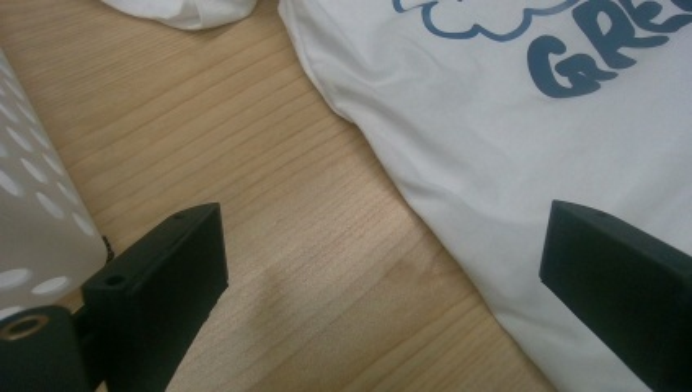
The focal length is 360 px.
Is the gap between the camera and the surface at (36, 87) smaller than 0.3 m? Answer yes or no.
yes
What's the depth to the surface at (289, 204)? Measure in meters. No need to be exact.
0.14 m
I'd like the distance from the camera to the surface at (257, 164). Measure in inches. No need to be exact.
6 in
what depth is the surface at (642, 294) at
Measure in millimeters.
65 mm
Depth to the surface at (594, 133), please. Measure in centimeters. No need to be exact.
15 cm
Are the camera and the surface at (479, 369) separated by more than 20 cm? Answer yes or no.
no
